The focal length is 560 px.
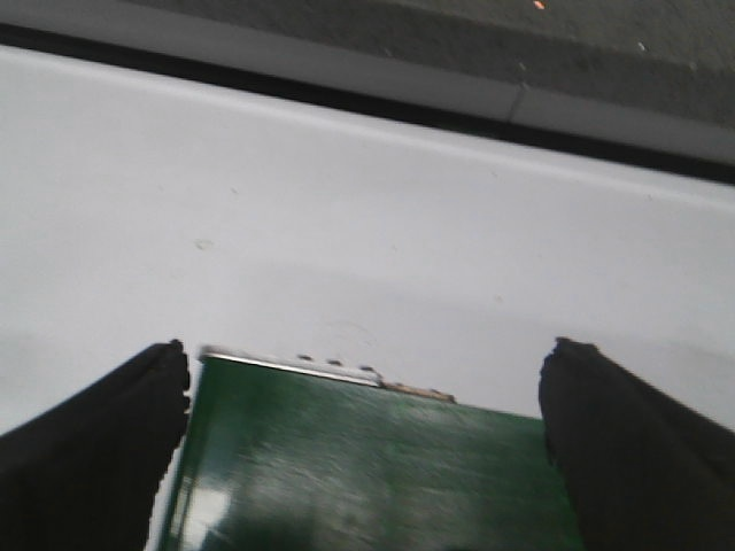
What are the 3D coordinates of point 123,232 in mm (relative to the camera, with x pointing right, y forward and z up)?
(-148, 343, 12)

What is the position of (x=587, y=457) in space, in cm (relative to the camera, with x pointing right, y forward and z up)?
(3.7, 9.7, -3.5)

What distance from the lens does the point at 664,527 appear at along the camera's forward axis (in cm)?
7.4

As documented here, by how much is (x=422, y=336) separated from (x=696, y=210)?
22.9cm

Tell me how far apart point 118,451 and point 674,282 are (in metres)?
0.377

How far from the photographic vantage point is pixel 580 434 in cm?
9.9

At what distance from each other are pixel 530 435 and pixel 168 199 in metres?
0.252

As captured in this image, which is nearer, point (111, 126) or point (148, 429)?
point (148, 429)

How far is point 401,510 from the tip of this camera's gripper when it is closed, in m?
0.140

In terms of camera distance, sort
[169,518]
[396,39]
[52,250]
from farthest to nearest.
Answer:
[396,39], [52,250], [169,518]

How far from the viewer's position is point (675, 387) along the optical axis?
34.1 cm

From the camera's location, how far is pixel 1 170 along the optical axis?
0.348 meters

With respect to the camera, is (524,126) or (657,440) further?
(524,126)

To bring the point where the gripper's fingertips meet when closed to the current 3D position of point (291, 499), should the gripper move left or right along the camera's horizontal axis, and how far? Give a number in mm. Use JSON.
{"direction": "left", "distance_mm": 31}

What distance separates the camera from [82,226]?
34.1 cm

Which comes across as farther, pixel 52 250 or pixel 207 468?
pixel 52 250

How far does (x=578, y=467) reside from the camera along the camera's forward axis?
0.328ft

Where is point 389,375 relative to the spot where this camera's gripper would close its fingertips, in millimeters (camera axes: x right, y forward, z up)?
(12, 198, -36)

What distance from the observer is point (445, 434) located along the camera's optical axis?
25.0cm

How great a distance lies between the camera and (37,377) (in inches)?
11.69

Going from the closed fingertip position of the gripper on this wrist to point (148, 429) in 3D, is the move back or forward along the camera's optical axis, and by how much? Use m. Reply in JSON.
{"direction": "back", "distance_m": 0.024}

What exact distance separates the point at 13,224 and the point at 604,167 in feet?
1.283

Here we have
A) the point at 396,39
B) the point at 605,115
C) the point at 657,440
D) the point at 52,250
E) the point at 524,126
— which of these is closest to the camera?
the point at 657,440

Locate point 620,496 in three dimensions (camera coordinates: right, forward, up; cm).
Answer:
(3.8, 8.6, -3.7)

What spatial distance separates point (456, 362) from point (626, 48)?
0.690ft

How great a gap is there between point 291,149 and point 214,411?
201 millimetres

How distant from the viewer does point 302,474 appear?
0.236m
